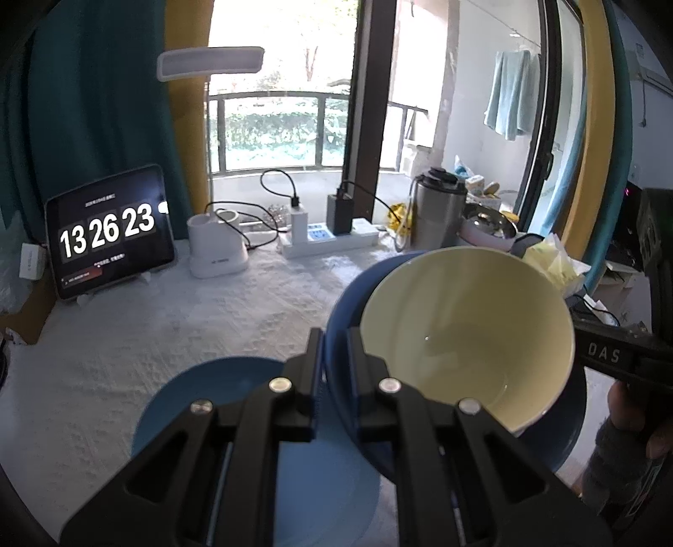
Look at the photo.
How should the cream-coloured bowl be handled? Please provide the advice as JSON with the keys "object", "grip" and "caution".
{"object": "cream-coloured bowl", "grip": "hold the rim firmly but gently", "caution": "keep it steady and avoid knocking it against nearby objects"}
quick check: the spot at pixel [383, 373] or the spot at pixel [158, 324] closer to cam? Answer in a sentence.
The spot at pixel [383, 373] is closer to the camera.
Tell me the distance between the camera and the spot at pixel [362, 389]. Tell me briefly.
About 3.0 inches.
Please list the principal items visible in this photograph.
Bowl, plates, gripper, tablet-like screen, lamp, power strip, curtains, window
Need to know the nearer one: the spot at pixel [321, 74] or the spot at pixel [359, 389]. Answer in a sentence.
The closer one is the spot at pixel [359, 389].
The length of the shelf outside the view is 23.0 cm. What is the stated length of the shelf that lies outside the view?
23.0 cm
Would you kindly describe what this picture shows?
A black gripper is positioned at a cream bowl tilted in front of a dark blue plate, above a light-coloured table with a lighter blue plate, a digital clock display and a window behind.
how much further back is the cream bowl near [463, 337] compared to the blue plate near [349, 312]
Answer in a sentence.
It's 1.0 inches deeper.
